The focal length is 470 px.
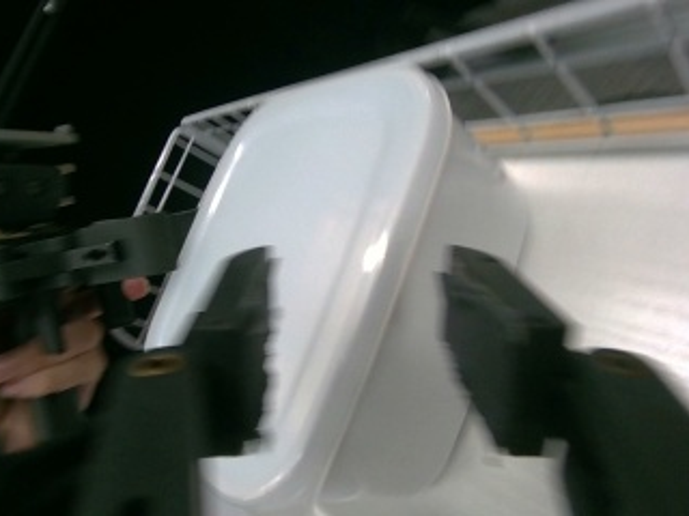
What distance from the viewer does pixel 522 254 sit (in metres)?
0.36

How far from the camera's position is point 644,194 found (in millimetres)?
313

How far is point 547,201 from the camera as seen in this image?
36.1 cm

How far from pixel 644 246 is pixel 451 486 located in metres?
0.21

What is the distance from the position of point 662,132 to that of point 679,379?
0.528 ft

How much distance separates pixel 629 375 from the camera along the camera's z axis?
0.07 meters

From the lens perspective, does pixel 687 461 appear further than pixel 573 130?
No

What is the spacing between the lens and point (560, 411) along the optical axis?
0.07 metres

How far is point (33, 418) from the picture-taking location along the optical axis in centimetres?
27.1

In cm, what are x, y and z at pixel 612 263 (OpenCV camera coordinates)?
(17.5, 0.3, 31.4)

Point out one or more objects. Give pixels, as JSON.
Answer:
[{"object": "box", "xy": [339, 216]}]

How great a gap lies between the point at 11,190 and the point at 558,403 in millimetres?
263

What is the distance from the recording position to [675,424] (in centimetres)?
5.8

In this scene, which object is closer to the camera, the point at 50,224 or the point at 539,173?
the point at 50,224

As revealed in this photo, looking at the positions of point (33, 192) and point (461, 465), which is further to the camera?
point (461, 465)

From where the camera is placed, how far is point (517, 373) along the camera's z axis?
7.1 cm

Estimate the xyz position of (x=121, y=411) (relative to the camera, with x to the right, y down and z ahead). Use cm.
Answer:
(-3.1, 2.1, 6.2)
